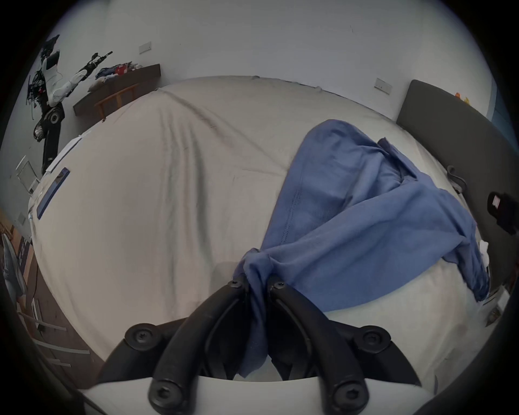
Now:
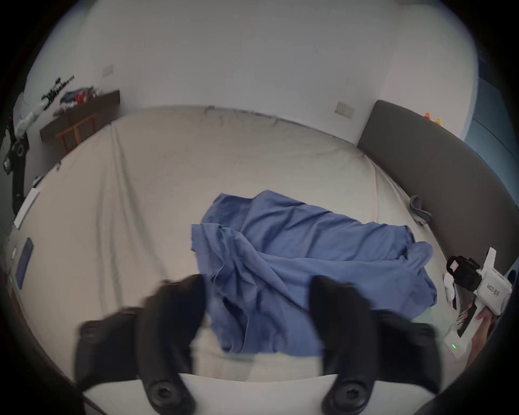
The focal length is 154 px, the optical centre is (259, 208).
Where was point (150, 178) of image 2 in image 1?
[223, 106]
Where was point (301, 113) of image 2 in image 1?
[343, 86]
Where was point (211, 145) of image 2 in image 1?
[272, 95]
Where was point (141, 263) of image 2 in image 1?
[230, 146]
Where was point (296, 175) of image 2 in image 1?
[352, 122]
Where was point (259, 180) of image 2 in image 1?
[324, 117]
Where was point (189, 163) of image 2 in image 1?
[257, 101]
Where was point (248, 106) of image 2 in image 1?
[292, 78]
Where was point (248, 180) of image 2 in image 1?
[315, 116]
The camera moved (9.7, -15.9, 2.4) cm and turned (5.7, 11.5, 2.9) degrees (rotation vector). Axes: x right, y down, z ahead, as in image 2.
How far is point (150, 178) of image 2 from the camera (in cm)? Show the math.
Match in image 1: (223, 106)
Lens distortion: too large to triangulate
Estimated depth ≈ 32.8 cm
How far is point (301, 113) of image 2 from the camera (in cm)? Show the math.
Match in image 1: (343, 86)
Lens distortion: too large to triangulate
Estimated depth ≈ 103.6 cm
